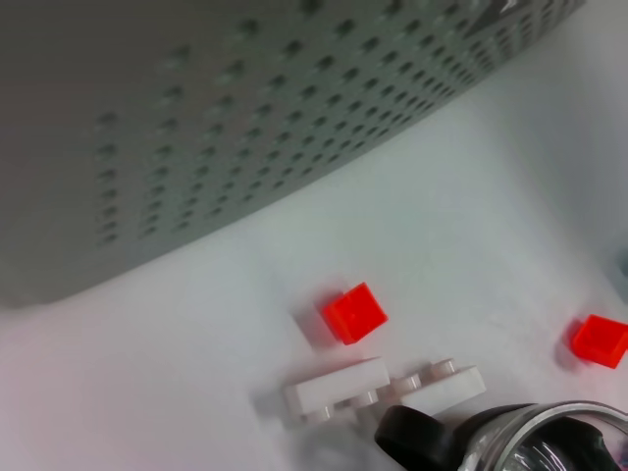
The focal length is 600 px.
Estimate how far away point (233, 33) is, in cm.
8.2
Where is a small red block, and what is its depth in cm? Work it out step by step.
Position in the image: (354, 314)
Opposite edges: (331, 330), (376, 300)
Size in the image = √((376 − 331)² + (330 − 300)²) = 54 px
Real size ≈ 1.9 cm
Distance = focal length × real size / size in the image = 600 × 1.9 / 54 = 21.1 cm
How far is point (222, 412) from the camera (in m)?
0.194
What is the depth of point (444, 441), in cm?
17.7
